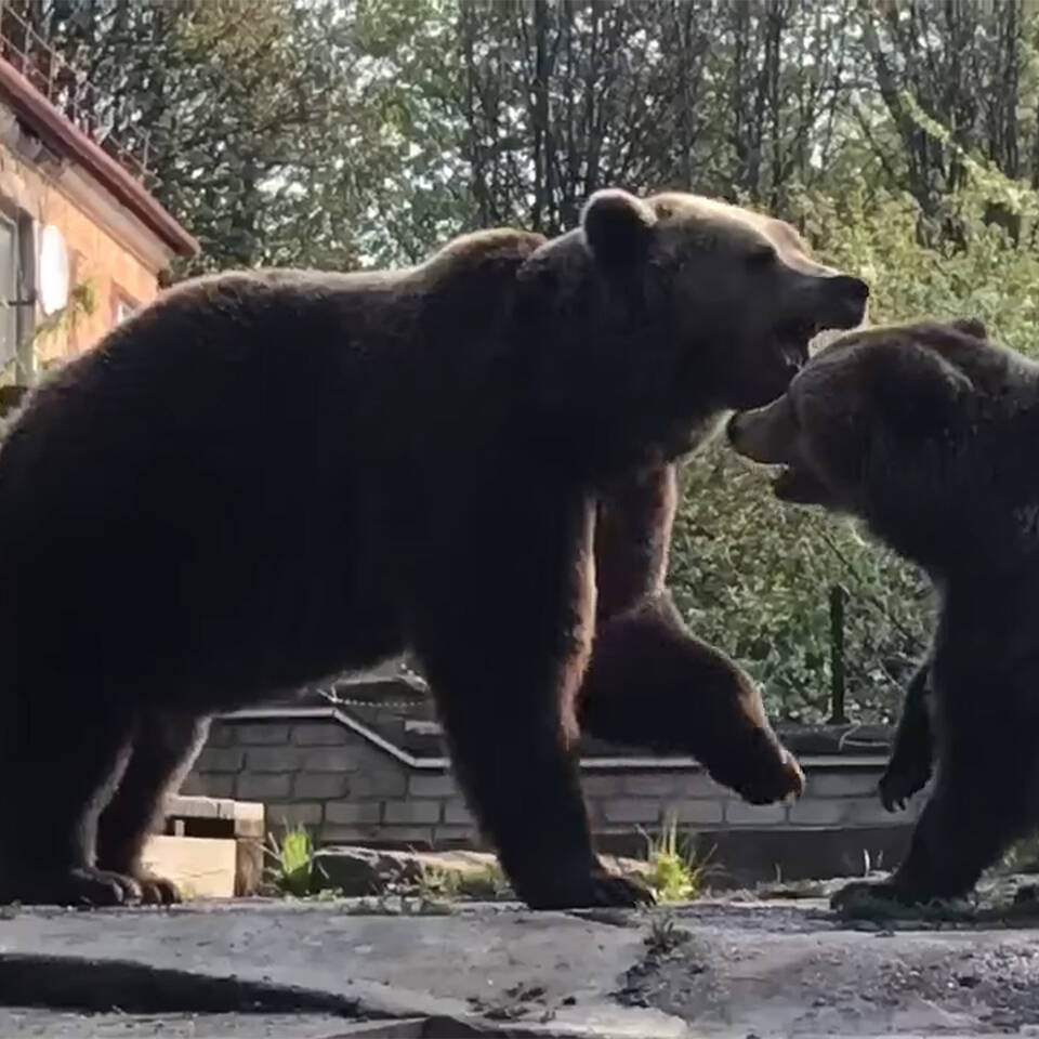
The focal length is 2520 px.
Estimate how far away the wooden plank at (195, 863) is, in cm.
889.1
